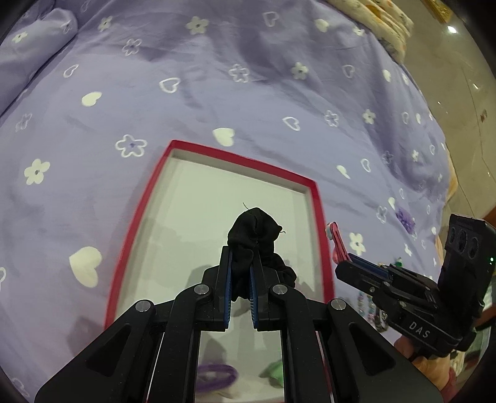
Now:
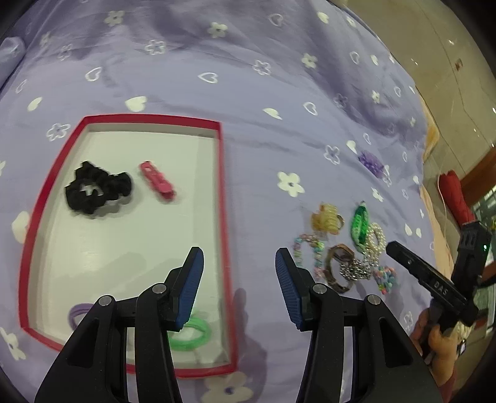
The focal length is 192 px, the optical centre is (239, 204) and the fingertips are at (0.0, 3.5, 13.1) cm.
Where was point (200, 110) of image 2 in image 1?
[288, 159]
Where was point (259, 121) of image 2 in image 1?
[335, 180]
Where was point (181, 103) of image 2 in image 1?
[270, 148]
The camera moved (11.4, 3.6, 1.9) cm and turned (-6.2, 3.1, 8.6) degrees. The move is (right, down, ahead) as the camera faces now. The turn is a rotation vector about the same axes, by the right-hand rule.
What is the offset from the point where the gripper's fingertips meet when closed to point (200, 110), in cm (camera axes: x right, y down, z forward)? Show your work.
Same point in image 1: (288, 159)
Lens distortion: too large to triangulate
Depth by eye ≈ 27.7 cm
Right of the camera ≈ -6.2 cm
Down from the camera ≈ -15.0 cm
From the fingertips = (right, down, depth) − fingertips = (-6.2, -15.0, 27.7) − (0.0, 3.5, 13.1) = (-6.2, -18.5, 14.6) cm
Would the fingertips close on that exact spot? no
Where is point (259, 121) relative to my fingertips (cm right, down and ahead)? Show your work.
Same point in image 1: (335, 180)
Lens distortion: too large to triangulate
Depth by eye ≈ 30.1 cm
Right of the camera ≈ 3.4 cm
Down from the camera ≈ -14.0 cm
From the fingertips = (right, down, depth) − fingertips = (3.4, -14.0, 30.1) − (0.0, 3.5, 13.1) = (3.4, -17.5, 17.0) cm
Would the fingertips close on that exact spot? no
